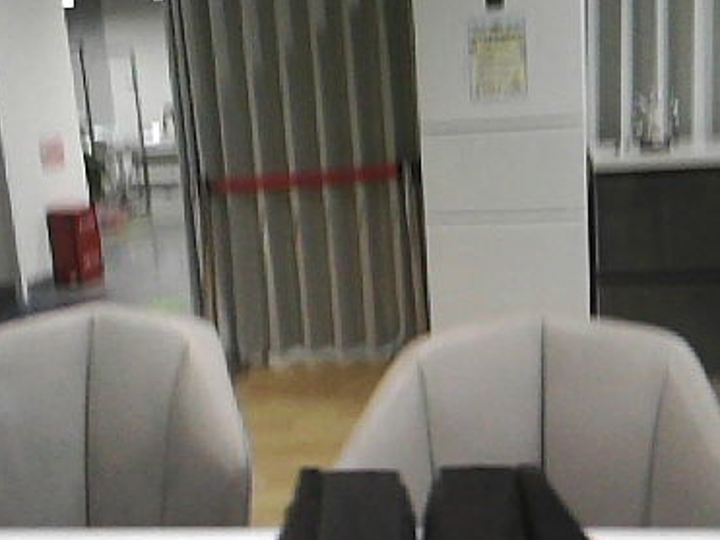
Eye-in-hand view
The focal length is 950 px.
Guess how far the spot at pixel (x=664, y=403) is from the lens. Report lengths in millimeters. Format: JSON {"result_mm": 1021}
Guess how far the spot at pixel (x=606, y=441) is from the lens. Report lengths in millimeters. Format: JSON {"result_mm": 1051}
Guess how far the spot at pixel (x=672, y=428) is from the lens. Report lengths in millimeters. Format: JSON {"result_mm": 1010}
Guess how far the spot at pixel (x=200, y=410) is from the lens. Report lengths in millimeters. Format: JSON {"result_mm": 1229}
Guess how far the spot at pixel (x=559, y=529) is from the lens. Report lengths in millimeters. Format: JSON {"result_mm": 101}
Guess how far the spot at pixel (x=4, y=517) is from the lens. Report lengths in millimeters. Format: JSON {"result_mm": 1295}
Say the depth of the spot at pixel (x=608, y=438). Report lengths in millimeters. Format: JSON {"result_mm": 1051}
